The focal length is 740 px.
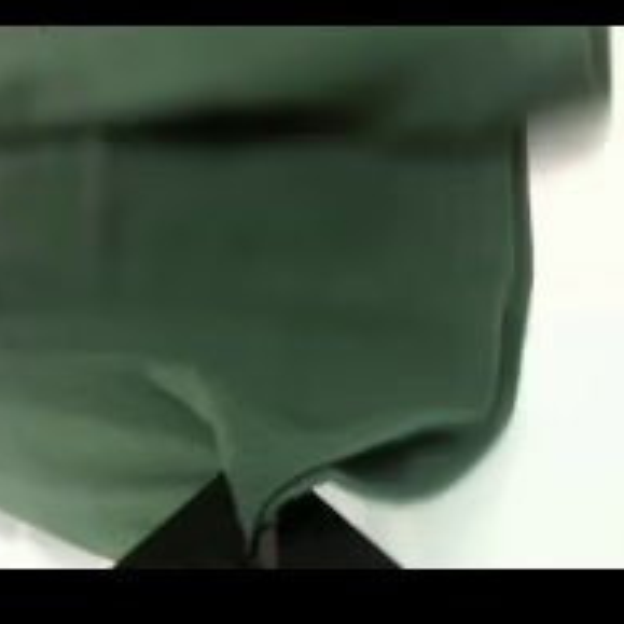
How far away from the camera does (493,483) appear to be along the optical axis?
9.90 inches

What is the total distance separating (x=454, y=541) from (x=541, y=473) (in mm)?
44

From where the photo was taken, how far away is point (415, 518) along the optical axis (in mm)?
271

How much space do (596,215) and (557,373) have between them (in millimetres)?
49

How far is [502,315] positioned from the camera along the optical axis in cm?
23.8

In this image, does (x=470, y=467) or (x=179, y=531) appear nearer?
(x=179, y=531)

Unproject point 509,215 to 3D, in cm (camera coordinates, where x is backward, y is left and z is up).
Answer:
(-23.1, -5.9, 2.9)

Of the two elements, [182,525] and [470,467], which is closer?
[182,525]

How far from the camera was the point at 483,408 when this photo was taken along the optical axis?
247 mm

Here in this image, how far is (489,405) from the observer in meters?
0.246

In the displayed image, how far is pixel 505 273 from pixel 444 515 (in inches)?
3.52

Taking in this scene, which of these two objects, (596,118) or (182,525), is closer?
(182,525)

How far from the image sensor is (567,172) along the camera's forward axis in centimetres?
21.9

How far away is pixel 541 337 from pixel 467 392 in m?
0.030

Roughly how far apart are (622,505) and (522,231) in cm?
8.8

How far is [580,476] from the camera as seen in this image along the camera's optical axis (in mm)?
235

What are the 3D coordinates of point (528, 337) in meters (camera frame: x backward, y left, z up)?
(-0.235, -0.066, -0.008)

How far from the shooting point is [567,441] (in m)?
0.235

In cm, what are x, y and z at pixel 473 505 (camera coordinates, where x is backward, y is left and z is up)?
(-25.7, -5.5, -6.6)

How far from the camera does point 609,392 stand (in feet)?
0.739
